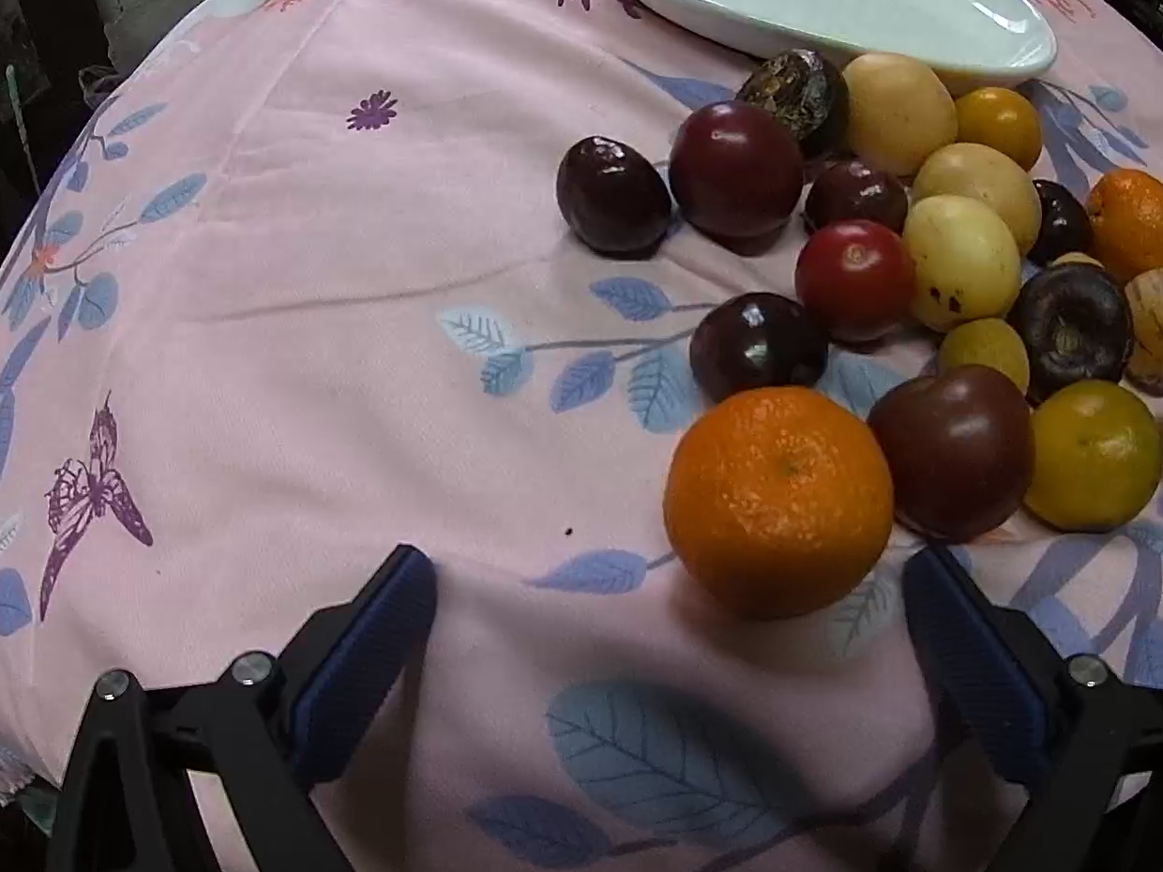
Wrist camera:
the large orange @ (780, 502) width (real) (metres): 0.043
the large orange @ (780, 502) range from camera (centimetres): 9.5
